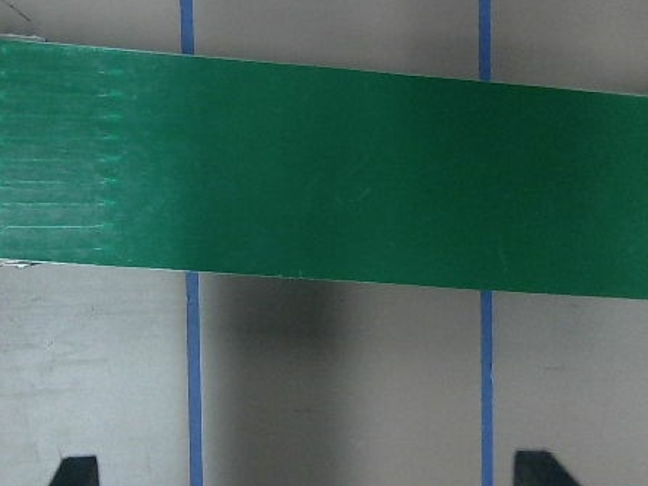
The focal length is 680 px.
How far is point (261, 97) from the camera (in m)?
0.47
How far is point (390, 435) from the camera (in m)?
0.56
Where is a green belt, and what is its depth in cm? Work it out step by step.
Location: (18, 149)
Edge pixels: (286, 276), (297, 66)
Apparent span = √((297 − 286)² + (276 − 66)²) = 210 px
Real span ≈ 14.7 cm
Distance = focal length × real span / apparent span = 680 × 14.7 / 210 = 47.6 cm
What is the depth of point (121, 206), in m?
0.46
